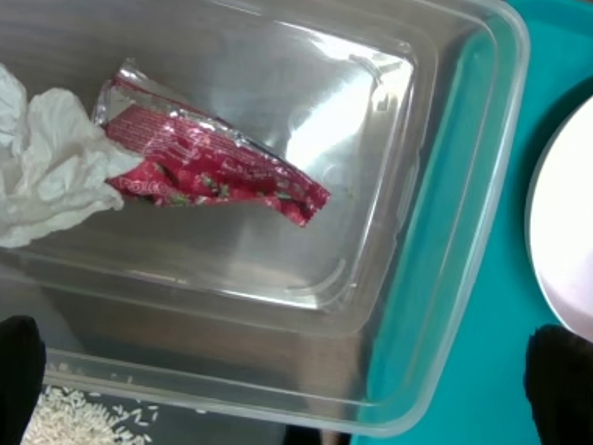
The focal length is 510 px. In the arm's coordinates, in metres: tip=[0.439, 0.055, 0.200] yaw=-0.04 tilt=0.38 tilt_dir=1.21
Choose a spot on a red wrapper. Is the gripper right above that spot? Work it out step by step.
Red wrapper: pixel (208, 166)
Going straight down, the gripper lands at: (243, 199)
Gap right in the image ≈ -0.018 m
Gap up in the image ≈ 0.018 m
Image right, in the arm's axes = (cos(yaw), sin(yaw)) = (cos(-0.04), sin(-0.04)) = (0.999, -0.040)
Image up, in the arm's axes = (-sin(yaw), cos(yaw)) = (0.040, 0.999)
Move = gap right × image right + gap up × image up = -0.018 × (0.999, -0.040) + 0.018 × (0.040, 0.999) = (-0.017, 0.019) m
Target = tip + move = (0.439, 0.055) + (-0.017, 0.019) = (0.422, 0.074) m
Length of the move = √((-0.017)² + 0.019²) = 0.025 m
Lined up (within 0.02 m)? 0.025 ≥ 0.02, so no
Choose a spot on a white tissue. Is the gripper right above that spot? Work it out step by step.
White tissue: pixel (41, 158)
Going straight down, the gripper lands at: (243, 199)
Gap right in the image ≈ -0.096 m
Gap up in the image ≈ 0.022 m
Image right, in the arm's axes = (cos(yaw), sin(yaw)) = (cos(-0.04), sin(-0.04)) = (0.999, -0.040)
Image up, in the arm's axes = (-sin(yaw), cos(yaw)) = (0.040, 0.999)
Move = gap right × image right + gap up × image up = -0.096 × (0.999, -0.040) + 0.022 × (0.040, 0.999) = (-0.095, 0.026) m
Target = tip + move = (0.439, 0.055) + (-0.095, 0.026) = (0.344, 0.081) m
Length of the move = √((-0.095)² + 0.026²) = 0.098 m
Lined up (within 0.02 m)? 0.098 ≥ 0.02, so no
